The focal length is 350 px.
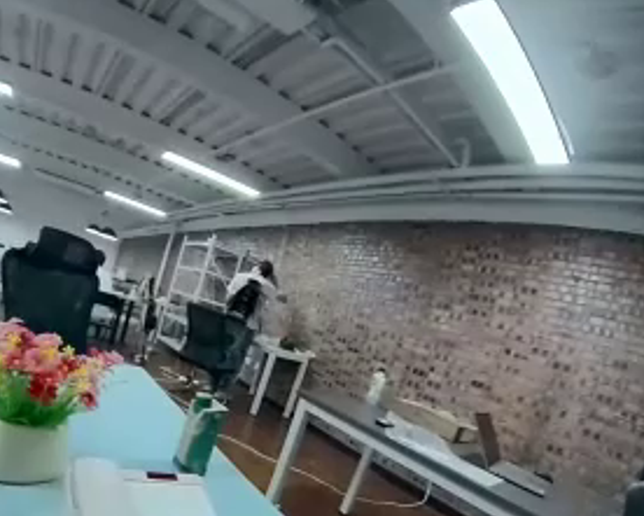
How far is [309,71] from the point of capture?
291.7 cm

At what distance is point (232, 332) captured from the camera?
10.607 ft

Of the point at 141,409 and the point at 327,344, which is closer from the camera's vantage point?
the point at 141,409

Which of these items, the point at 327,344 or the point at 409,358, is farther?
the point at 327,344

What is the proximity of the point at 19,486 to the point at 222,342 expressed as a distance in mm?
3040

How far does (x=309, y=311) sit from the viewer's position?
4.229m

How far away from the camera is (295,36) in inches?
99.91

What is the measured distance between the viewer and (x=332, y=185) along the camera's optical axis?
13.623 ft

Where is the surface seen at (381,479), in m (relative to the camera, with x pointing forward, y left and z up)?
(2.661, -0.597, -1.814)

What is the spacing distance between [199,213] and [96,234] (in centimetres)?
167.8

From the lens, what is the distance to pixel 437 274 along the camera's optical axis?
3452 mm

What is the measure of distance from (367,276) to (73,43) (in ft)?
12.193

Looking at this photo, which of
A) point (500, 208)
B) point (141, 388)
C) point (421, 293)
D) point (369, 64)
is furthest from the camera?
point (421, 293)

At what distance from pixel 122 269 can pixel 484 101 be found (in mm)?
5001

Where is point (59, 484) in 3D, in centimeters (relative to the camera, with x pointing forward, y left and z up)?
(28.3, 30.6, -26.6)

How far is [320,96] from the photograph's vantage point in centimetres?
324.3

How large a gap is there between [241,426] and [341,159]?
114.64 inches

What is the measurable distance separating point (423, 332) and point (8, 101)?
5.614m

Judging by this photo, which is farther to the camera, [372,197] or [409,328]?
[372,197]

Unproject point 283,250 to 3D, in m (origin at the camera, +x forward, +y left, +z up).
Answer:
(4.923, 0.518, 0.104)

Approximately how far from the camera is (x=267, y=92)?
3201mm

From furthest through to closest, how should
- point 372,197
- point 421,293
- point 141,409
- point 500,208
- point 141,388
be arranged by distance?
point 372,197 → point 421,293 → point 500,208 → point 141,388 → point 141,409

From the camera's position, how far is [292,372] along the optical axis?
3904 mm
